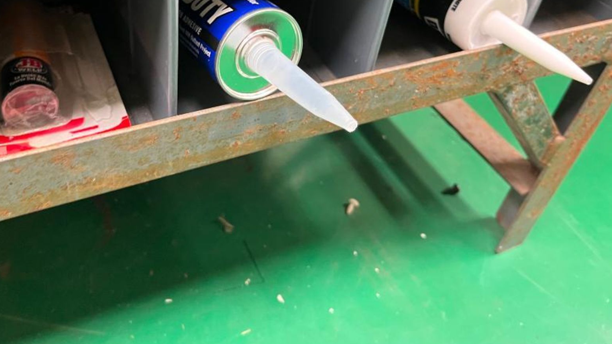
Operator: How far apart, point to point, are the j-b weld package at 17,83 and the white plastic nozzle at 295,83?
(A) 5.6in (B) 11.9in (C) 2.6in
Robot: A
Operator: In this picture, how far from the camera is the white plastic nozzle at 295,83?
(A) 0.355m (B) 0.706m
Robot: A
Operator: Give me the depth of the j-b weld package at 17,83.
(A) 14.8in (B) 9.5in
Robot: A
